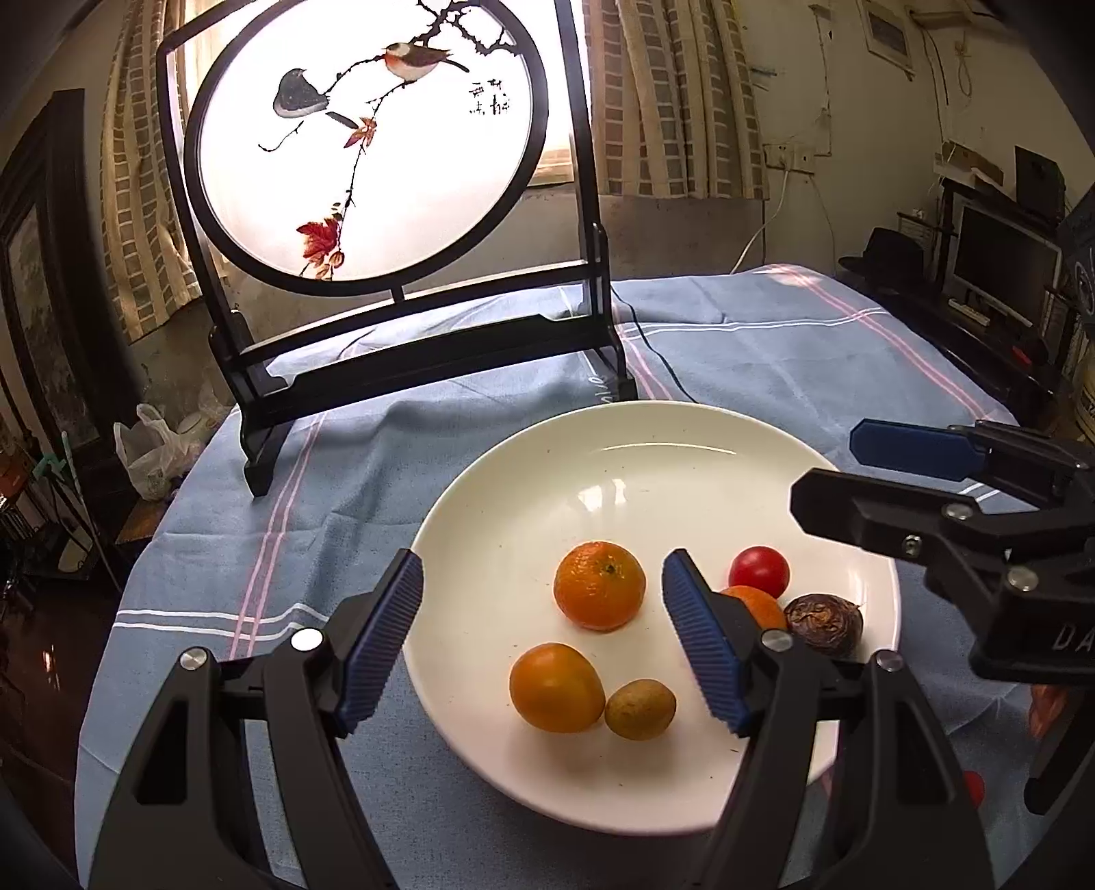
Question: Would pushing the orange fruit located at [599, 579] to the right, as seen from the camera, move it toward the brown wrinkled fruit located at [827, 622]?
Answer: yes

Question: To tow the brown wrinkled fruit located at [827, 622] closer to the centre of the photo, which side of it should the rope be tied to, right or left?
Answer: left

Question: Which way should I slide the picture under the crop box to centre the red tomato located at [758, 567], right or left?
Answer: left

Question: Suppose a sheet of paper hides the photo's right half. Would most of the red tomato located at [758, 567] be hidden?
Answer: yes

